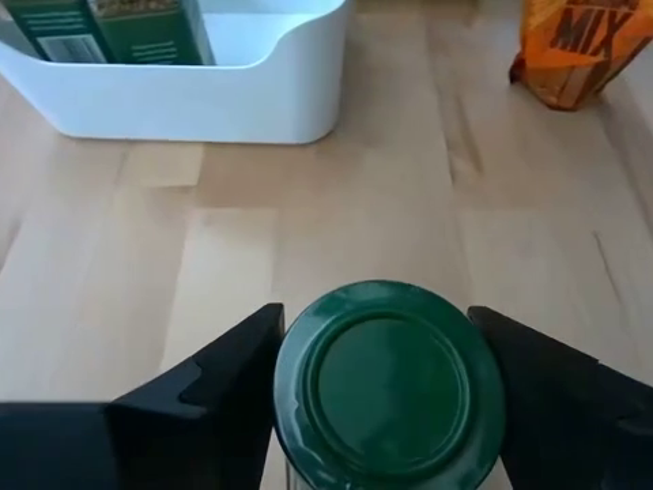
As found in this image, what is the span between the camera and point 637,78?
0.911ft

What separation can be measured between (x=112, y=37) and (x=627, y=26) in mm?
257

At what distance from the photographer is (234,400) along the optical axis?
6.8cm

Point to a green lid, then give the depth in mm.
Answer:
(388, 381), 82 mm

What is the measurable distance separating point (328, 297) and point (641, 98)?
0.282 meters

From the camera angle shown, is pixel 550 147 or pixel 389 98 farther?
pixel 389 98

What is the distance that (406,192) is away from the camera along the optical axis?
0.238 metres

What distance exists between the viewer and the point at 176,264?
222 millimetres

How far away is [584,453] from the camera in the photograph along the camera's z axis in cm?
6.3

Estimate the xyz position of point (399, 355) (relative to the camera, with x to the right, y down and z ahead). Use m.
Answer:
(0.014, 0.021, 0.083)

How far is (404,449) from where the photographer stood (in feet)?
0.255

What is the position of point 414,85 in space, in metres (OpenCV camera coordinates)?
(0.056, -0.101, 0.280)

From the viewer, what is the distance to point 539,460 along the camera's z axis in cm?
7.4

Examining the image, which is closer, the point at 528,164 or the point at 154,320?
the point at 154,320

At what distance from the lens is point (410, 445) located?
0.078 meters

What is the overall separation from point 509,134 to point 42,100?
0.261 metres

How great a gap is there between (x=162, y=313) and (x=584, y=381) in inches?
7.27

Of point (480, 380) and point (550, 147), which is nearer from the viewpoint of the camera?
point (480, 380)
